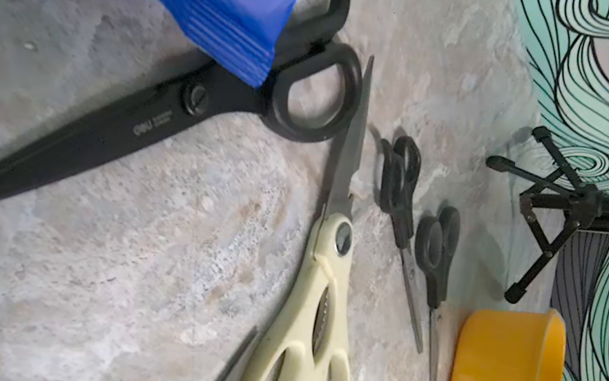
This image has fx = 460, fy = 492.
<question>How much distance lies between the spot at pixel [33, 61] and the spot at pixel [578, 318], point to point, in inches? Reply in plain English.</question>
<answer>The vector from the spot at pixel [33, 61] to the spot at pixel [578, 318] has a length of 36.5 inches.</answer>
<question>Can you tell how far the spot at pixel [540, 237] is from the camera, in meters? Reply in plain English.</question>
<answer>The spot at pixel [540, 237] has a depth from the camera of 0.509 meters.</answer>
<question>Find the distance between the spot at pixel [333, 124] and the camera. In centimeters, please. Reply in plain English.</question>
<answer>The distance between the lens and the spot at pixel [333, 124] is 21.4 centimeters.</answer>
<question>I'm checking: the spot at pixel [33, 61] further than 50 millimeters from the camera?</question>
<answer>yes</answer>
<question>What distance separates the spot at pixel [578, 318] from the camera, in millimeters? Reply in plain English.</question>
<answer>Along the camera's viewing axis, the spot at pixel [578, 318] is 828 millimeters out.</answer>
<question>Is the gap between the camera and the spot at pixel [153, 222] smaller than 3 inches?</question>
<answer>no</answer>
